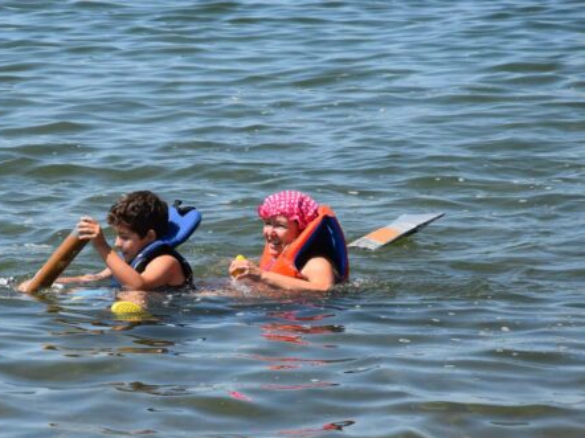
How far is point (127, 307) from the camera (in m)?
16.77
